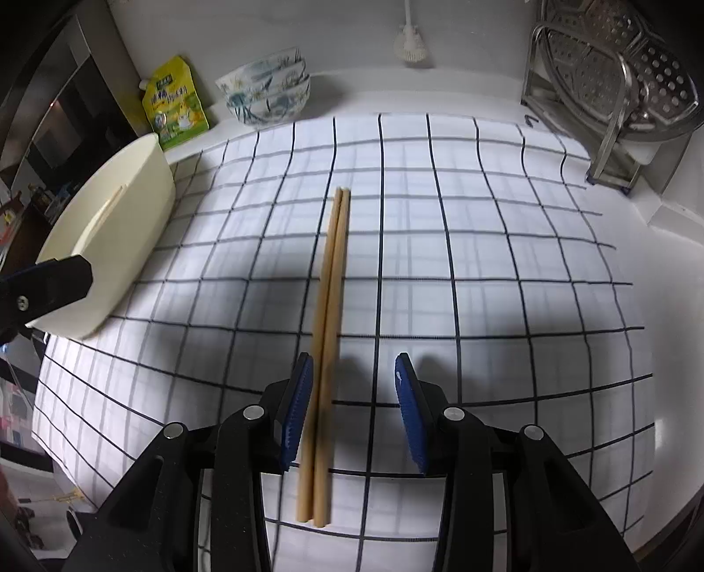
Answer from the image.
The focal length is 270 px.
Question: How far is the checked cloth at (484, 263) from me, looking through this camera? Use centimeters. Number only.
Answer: 16.7

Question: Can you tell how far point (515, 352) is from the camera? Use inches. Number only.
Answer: 5.4

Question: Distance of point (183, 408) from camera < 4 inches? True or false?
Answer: false

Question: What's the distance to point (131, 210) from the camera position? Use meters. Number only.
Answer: 0.170

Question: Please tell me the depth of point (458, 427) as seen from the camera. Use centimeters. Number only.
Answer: 7.0

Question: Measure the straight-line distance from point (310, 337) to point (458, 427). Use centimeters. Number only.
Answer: 10.9

